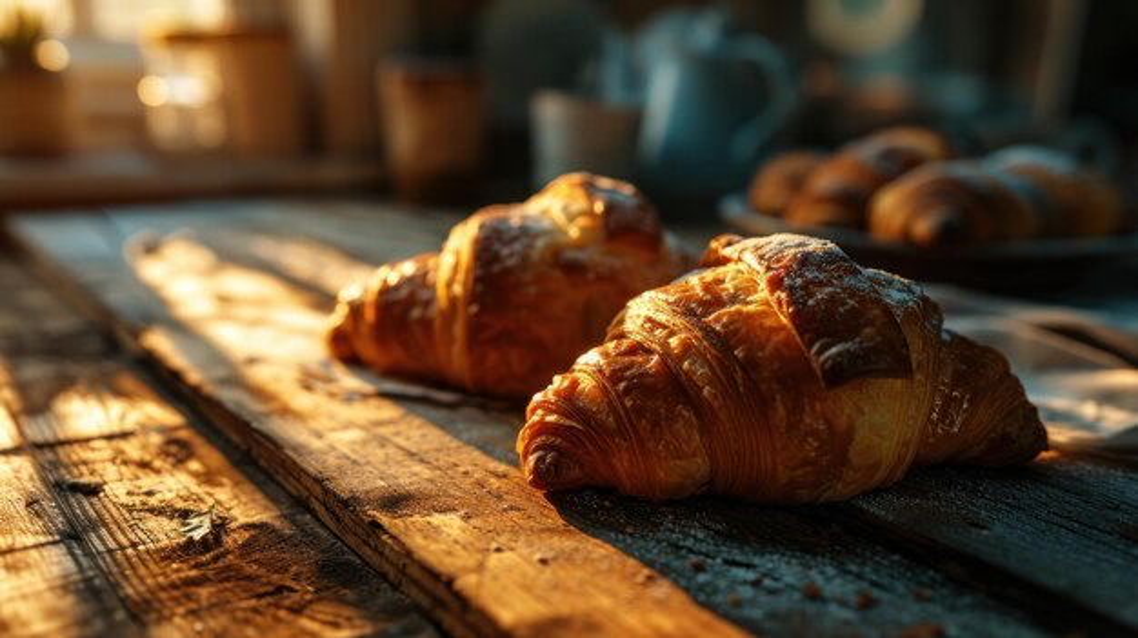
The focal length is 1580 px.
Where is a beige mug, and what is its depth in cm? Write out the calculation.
Position in the image: (433, 128)
Edges: (419, 57), (444, 202)
Size in pixels = sqrt((444 - 419)^2 + (202 - 57)^2) = 147 px
True size: about 13.6 cm
Depth = focal length * true size / size in pixels = 1580 * 13.6 / 147 = 146.2 cm
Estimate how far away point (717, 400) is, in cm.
77.8
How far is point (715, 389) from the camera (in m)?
0.78
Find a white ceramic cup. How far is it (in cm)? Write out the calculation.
Position in the image: (582, 137)
Edges: (531, 129), (635, 142)
Size in pixels = sqrt((635 - 531)^2 + (142 - 129)^2) = 105 px
True size: about 8.7 cm
Depth = focal length * true size / size in pixels = 1580 * 8.7 / 105 = 130.9 cm
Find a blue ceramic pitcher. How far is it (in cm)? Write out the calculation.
Position in the image: (708, 106)
Edges: (689, 199), (720, 15)
Size in pixels = sqrt((720 - 689)^2 + (199 - 15)^2) = 187 px
True size: about 16.0 cm
Depth = focal length * true size / size in pixels = 1580 * 16.0 / 187 = 135.2 cm
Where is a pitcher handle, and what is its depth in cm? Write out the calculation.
Position in the image: (778, 95)
Edges: (753, 160), (764, 39)
Size in pixels = sqrt((764 - 753)^2 + (160 - 39)^2) = 121 px
True size: about 10.1 cm
Depth = focal length * true size / size in pixels = 1580 * 10.1 / 121 = 131.9 cm
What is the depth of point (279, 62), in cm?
153.1
